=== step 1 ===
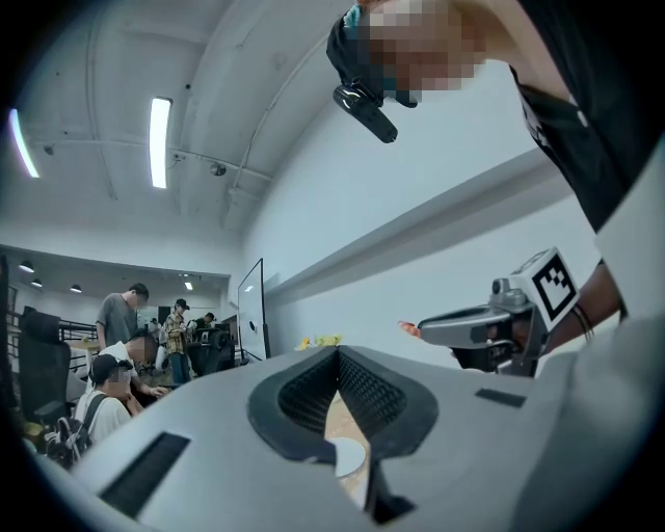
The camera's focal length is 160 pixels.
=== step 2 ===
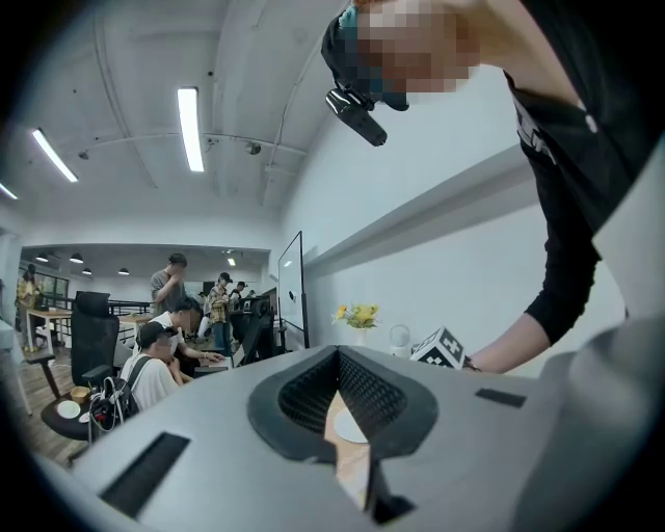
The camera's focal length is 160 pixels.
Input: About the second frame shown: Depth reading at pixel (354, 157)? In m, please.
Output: 0.98
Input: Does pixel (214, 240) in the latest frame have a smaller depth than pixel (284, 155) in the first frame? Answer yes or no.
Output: no
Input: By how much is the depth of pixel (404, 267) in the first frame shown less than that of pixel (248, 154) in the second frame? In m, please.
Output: 1.15
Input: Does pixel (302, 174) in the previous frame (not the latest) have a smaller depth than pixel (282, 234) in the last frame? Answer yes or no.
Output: yes
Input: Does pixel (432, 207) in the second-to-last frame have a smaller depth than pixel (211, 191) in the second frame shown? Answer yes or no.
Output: yes
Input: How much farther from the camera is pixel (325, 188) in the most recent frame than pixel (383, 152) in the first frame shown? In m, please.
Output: 0.68
